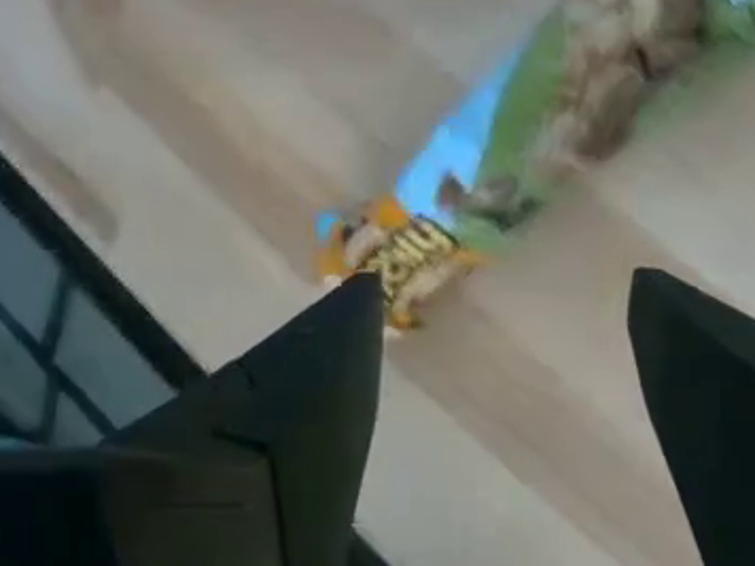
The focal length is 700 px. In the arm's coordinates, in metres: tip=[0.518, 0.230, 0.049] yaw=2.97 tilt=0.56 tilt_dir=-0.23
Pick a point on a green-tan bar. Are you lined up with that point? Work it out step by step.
Green-tan bar: at (588, 98)
Spot straight below the gripper: (625, 217)
Gap right in the picture ≈ -0.003 m
Gap up in the picture ≈ 0.028 m
Picture right, in the arm's axes = (cos(yaw), sin(yaw)) = (cos(2.97), sin(2.97)) = (-0.985, 0.171)
Picture up, in the arm's axes = (-sin(yaw), cos(yaw)) = (-0.171, -0.985)
Move = gap right * picture right + gap up * picture up = -0.003 * (-0.985, 0.171) + 0.028 * (-0.171, -0.985) = (-0.002, -0.028) m
Goal = tip + move = (0.518, 0.230) + (-0.002, -0.028) = (0.516, 0.202) m
Length of the move = sqrt((-0.002)^2 + (-0.028)^2) = 0.028 m
Lined up (within 0.02 m)? 0.028 >= 0.02, so no
